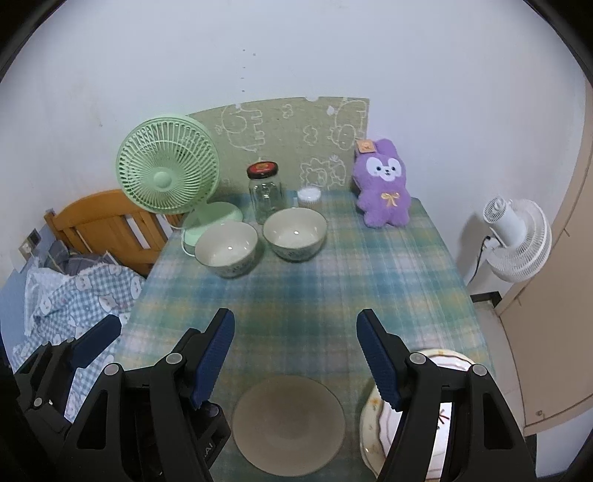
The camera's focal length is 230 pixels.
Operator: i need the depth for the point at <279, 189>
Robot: Estimated at 49.7 centimeters.
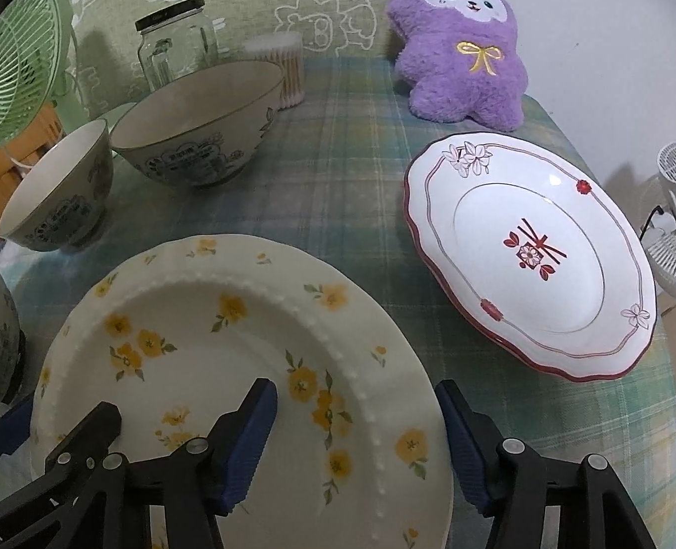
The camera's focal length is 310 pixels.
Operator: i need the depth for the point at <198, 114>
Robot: Estimated at 20.3 centimeters.
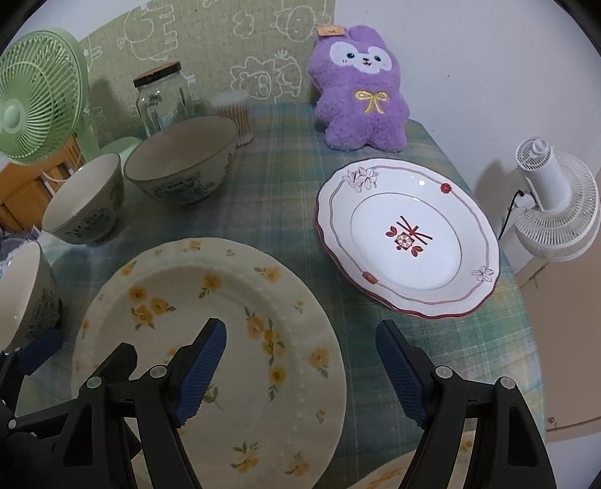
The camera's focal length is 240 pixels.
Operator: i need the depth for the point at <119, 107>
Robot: Estimated at 33.8 centimeters.
